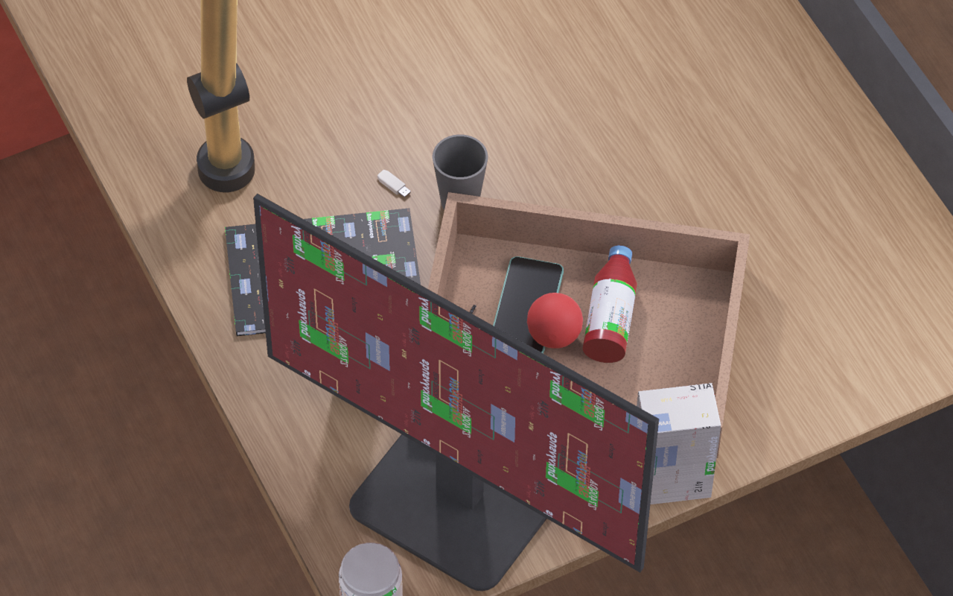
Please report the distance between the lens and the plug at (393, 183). 13.7ft.
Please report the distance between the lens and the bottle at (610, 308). 13.1ft.
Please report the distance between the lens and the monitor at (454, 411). 12.1ft.
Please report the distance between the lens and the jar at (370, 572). 12.2ft.
